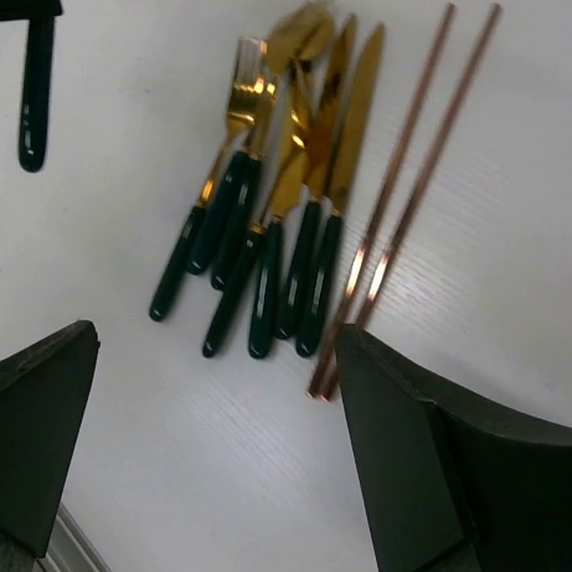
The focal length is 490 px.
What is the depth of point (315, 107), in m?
0.29
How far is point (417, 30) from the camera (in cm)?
27.1
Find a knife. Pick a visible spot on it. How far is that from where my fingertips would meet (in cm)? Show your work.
Where the fingertips would meet: at (213, 333), depth ≈ 14.9 cm
Knife: at (353, 132), depth ≈ 27.9 cm
Ahead = object depth - fingertip depth = 27.9 - 14.9 = 13.0 cm
Right of the fingertips ≈ 7.5 cm
Down from the fingertips ≈ -9.9 cm
Distance = √(ahead² + right² + down²) = √(13.0² + 7.5² + (-9.9)²) = 18.0 cm
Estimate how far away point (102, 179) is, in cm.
36.8
